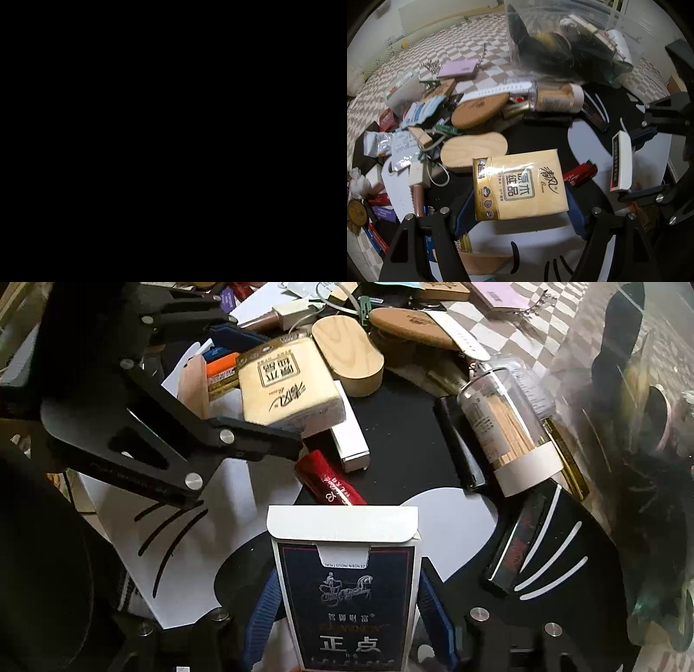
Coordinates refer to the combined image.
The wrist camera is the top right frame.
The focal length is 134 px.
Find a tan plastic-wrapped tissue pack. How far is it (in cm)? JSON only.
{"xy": [519, 184], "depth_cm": 9.7}
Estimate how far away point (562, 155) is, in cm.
18.1
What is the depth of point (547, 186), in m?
0.095
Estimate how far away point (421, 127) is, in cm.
17.9
